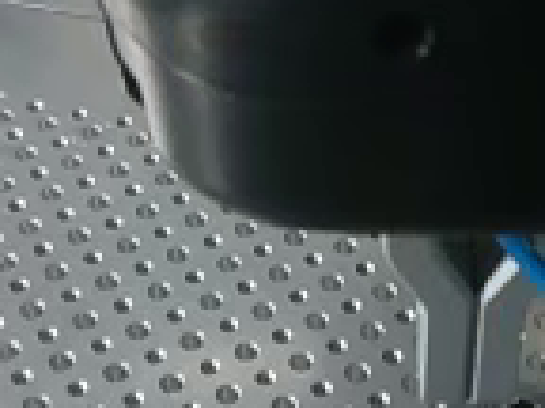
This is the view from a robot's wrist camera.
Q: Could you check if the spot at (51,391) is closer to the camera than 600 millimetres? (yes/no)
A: yes
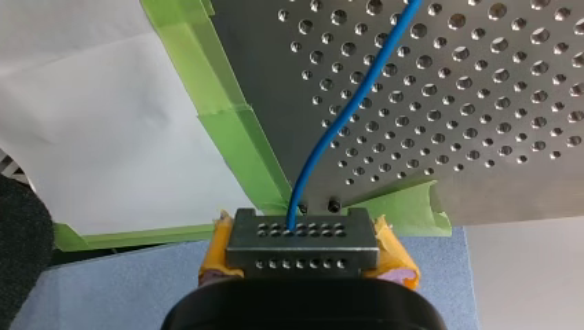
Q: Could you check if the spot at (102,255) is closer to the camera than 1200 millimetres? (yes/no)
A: yes
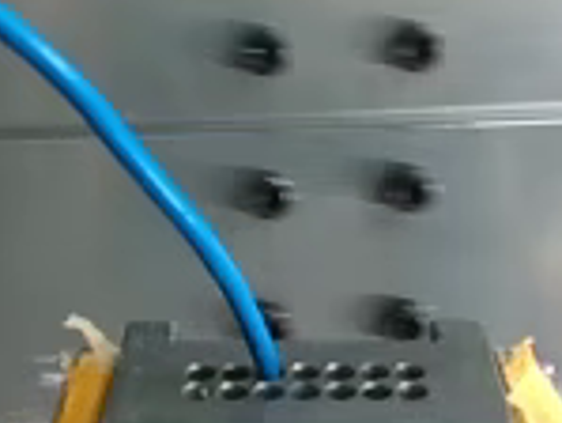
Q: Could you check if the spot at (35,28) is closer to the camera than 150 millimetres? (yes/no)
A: no
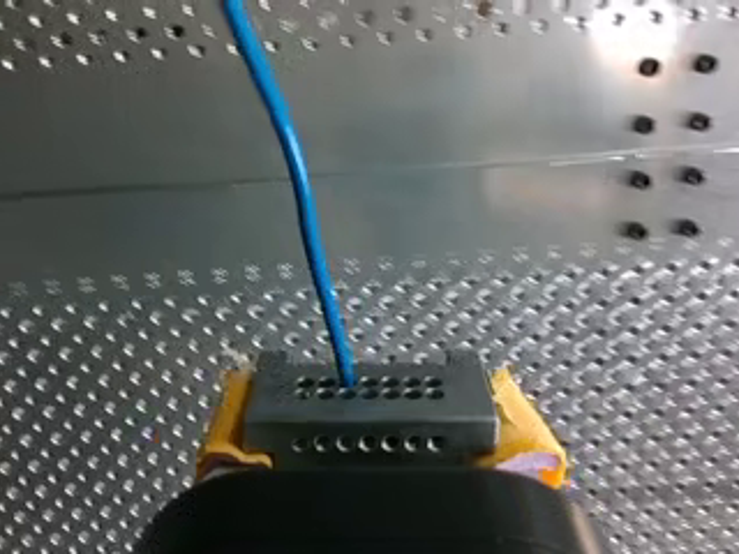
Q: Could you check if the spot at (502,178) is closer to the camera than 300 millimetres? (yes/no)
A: no
